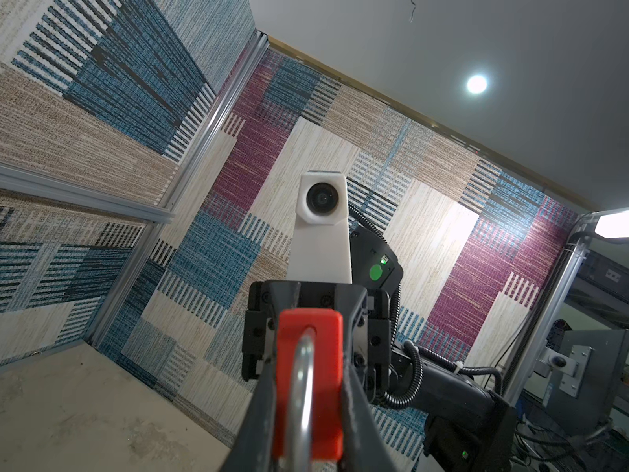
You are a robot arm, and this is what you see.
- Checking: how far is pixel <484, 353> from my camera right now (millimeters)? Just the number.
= 710
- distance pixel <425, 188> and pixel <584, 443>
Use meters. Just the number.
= 0.541
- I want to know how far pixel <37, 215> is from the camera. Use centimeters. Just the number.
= 47.9
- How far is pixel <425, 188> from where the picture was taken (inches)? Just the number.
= 28.7
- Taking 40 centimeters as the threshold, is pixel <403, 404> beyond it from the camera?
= no
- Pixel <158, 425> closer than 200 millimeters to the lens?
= no
